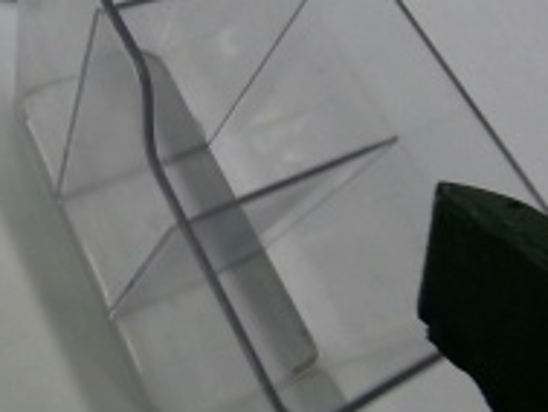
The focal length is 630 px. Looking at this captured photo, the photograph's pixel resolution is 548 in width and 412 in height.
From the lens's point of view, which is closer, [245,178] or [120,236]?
[120,236]

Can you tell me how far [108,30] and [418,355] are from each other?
3.16 inches

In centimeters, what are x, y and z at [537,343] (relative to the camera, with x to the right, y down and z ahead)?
(3.0, 1.6, 8.4)

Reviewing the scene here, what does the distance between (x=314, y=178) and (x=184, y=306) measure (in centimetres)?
3.9

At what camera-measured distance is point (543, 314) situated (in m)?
0.082

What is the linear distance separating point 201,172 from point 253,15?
7.0cm

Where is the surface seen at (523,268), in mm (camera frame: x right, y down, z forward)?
(29, 7, 85)

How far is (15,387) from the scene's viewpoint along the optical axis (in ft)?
0.562

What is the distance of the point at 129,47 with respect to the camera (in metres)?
0.109

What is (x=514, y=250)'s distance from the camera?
0.281 ft

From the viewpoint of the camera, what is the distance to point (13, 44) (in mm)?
211

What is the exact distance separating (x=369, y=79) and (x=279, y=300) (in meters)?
0.085

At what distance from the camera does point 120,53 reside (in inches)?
4.41

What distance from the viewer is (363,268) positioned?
0.638 ft

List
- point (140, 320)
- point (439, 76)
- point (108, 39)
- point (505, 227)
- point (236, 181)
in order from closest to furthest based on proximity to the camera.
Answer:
point (505, 227) < point (108, 39) < point (439, 76) < point (140, 320) < point (236, 181)

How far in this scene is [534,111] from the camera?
0.295 m

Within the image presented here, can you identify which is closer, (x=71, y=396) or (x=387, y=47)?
(x=387, y=47)

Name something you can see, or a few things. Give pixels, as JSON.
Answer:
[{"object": "clear plastic organiser box", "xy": [221, 146]}]
